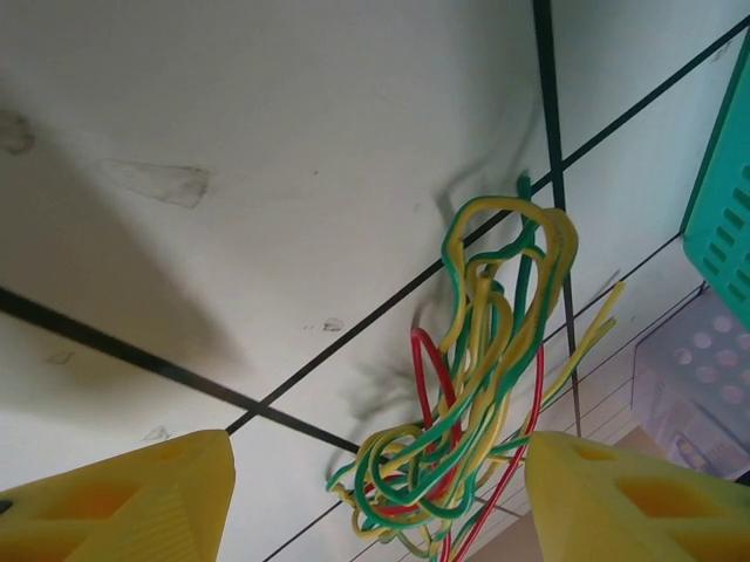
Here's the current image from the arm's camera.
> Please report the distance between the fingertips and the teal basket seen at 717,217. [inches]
6.0
